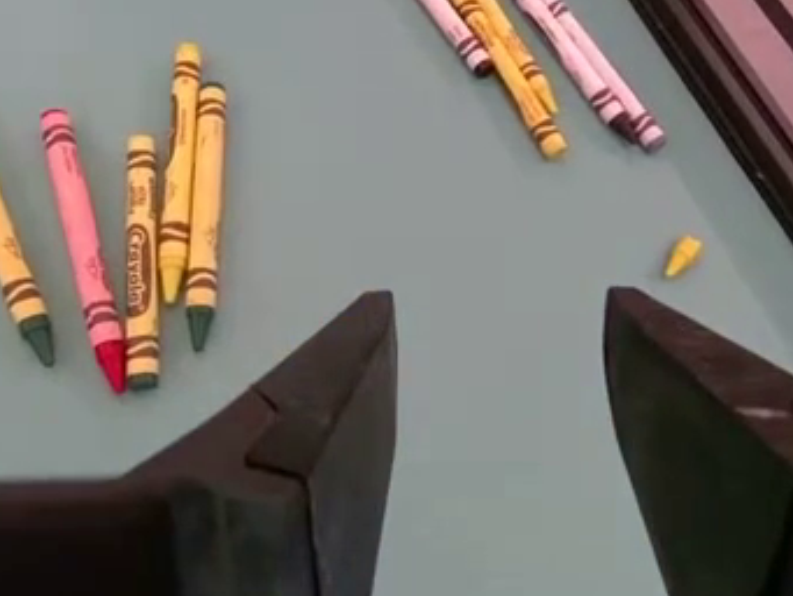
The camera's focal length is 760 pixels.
1. fingertips short of the yellow crayon @ (189, 61) after moving the gripper 6.7 centimeters forward?
Yes
2. The yellow crayon @ (189, 61) is the target. Which way does the red crayon @ (66, 171) have to move in the image to reach it, right or left?
Right
3. Which way along the image's horizontal axis does the red crayon @ (66, 171) need to go to meet the yellow-green crayon @ (201, 287)? Reply with left or right.
Right
4. Is the red crayon @ (66, 171) down or up from the yellow-green crayon @ (201, 287), going by the image?
Up
